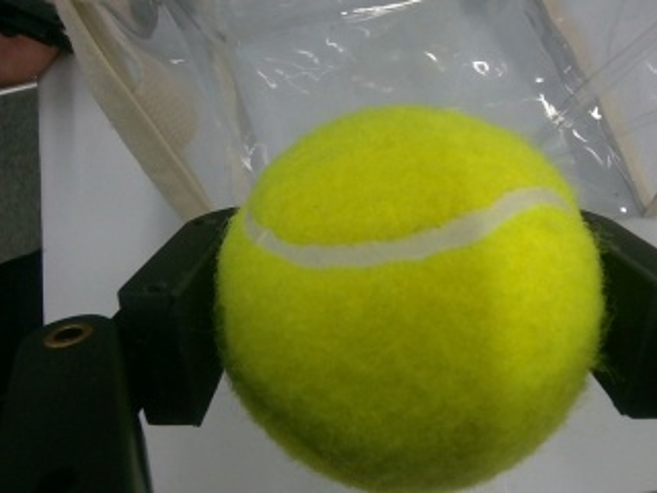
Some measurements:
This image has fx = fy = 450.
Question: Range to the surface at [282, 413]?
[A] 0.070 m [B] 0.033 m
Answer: [A]

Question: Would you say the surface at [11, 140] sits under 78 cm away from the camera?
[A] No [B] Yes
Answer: [A]

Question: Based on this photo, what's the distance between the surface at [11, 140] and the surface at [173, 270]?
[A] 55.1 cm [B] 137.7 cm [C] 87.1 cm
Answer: [B]

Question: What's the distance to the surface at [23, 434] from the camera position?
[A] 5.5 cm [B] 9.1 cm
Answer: [A]

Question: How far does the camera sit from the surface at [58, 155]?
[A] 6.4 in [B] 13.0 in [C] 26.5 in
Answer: [B]

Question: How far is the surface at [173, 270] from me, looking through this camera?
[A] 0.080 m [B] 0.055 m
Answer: [A]

